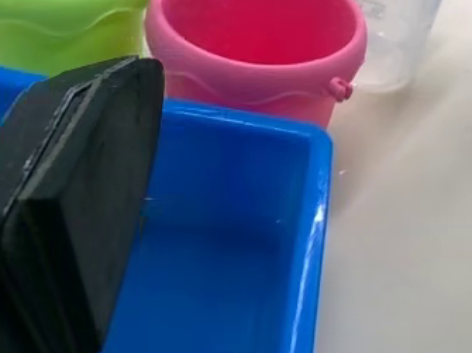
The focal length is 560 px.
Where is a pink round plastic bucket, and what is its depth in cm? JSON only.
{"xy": [252, 34], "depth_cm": 33.9}
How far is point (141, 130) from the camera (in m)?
0.087
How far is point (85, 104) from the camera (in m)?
0.070
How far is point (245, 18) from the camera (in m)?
0.333
